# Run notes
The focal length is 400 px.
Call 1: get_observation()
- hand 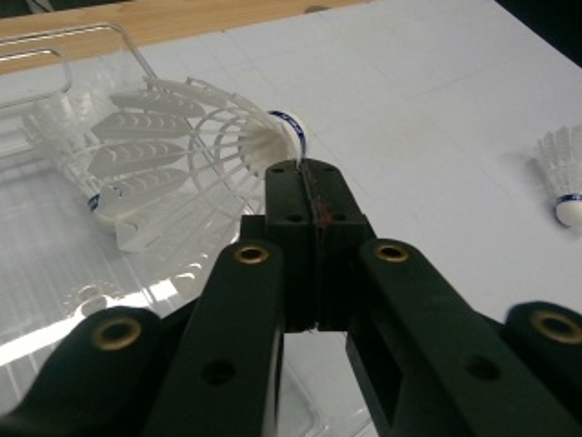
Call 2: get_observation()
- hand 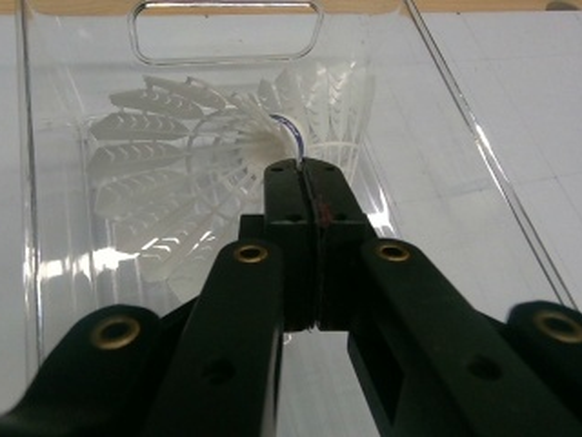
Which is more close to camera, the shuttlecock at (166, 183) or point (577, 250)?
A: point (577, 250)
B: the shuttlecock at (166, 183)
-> B
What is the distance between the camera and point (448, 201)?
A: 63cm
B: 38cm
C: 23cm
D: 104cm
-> C
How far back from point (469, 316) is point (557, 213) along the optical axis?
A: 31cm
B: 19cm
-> B
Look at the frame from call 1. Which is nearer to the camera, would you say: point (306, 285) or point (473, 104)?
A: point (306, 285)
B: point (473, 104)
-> A
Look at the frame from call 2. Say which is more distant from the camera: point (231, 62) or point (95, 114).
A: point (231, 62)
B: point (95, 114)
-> A
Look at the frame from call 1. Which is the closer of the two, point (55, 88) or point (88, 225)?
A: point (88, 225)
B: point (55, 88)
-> A
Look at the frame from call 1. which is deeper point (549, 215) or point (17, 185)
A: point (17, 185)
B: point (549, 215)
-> B
